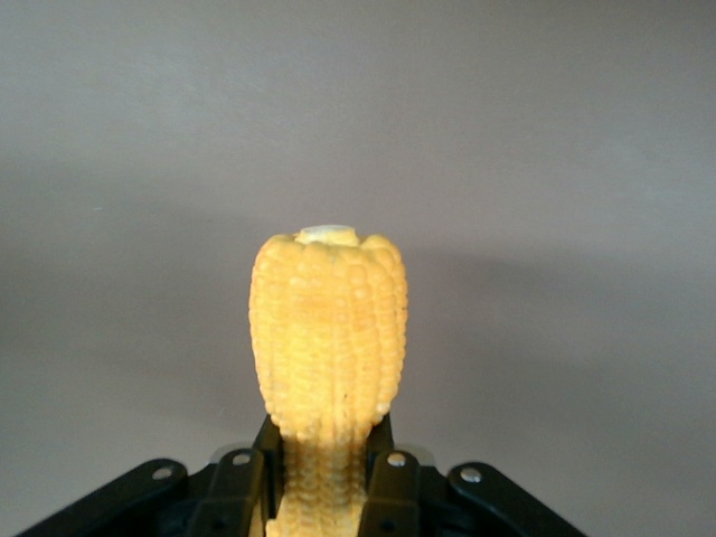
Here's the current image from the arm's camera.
Looking at this photo, what's the depth of the cob? No need to be exact. Spell it out.
Twelve centimetres

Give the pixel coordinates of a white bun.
Not in the image

